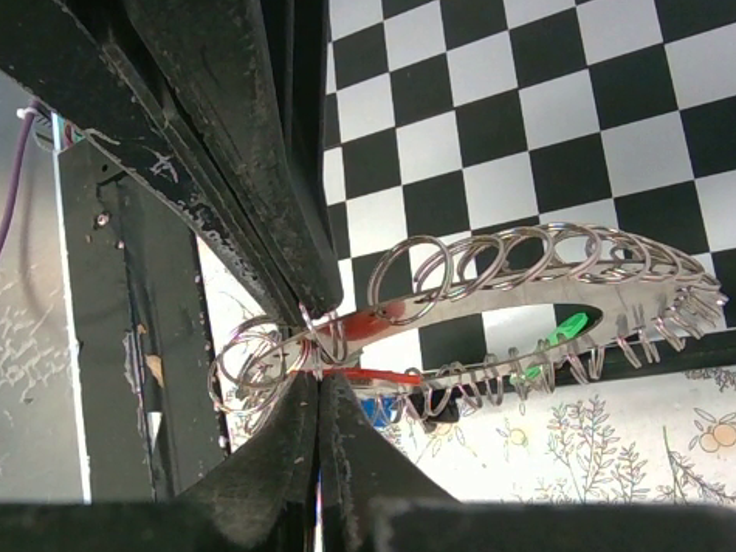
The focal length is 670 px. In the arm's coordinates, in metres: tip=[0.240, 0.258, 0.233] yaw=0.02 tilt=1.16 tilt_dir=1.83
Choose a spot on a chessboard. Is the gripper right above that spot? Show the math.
Chessboard: at (625, 78)
Spot straight below the gripper: (534, 426)
Offset right in the picture: about 0.061 m
Offset up in the picture: about 0.168 m
Picture right, in the arm's axes = (cos(yaw), sin(yaw)) = (cos(0.02), sin(0.02)) = (1.000, 0.020)
Picture up, in the arm's axes = (-sin(yaw), cos(yaw)) = (-0.020, 1.000)
Move = offset right * picture right + offset up * picture up = 0.061 * (1.000, 0.020) + 0.168 * (-0.020, 1.000) = (0.058, 0.169) m
Goal = tip + move = (0.240, 0.258) + (0.058, 0.169) = (0.298, 0.427) m
Distance to move = sqrt(0.058^2 + 0.169^2) = 0.179 m
Lined up (within 0.02 m)? 0.179 >= 0.02, so no
